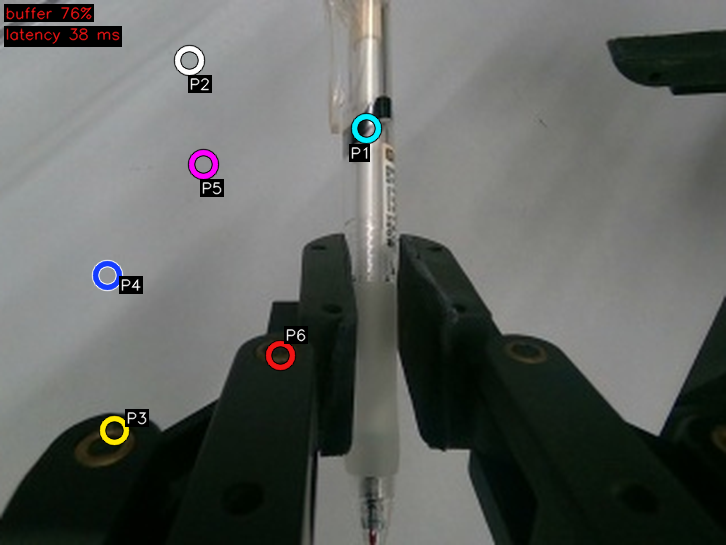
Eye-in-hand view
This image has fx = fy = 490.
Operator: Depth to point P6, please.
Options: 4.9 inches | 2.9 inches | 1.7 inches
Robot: 2.9 inches
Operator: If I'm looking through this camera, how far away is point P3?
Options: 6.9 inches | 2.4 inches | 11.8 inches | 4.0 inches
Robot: 2.4 inches
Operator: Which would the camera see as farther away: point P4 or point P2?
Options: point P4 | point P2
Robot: point P2
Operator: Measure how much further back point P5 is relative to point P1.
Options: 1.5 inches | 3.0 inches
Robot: 3.0 inches
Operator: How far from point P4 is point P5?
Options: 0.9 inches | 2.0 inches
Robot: 2.0 inches
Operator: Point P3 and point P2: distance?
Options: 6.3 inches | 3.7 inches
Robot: 6.3 inches
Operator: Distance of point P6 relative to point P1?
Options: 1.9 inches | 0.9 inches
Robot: 1.9 inches
